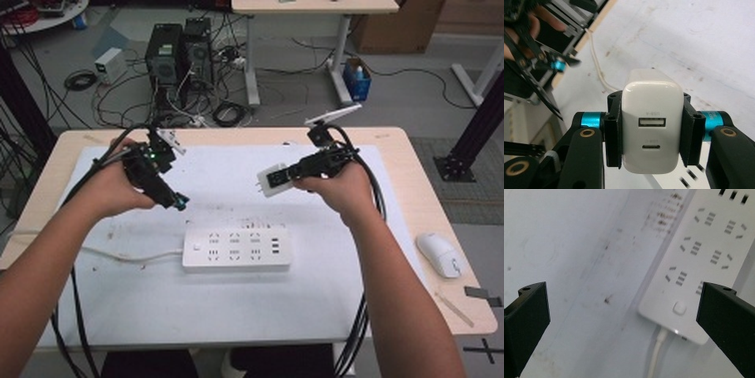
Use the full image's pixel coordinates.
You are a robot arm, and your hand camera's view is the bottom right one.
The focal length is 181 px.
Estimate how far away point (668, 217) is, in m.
0.257
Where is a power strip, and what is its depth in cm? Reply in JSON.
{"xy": [705, 247], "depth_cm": 21.7}
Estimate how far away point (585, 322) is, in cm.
24.4
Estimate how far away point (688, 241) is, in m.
0.220
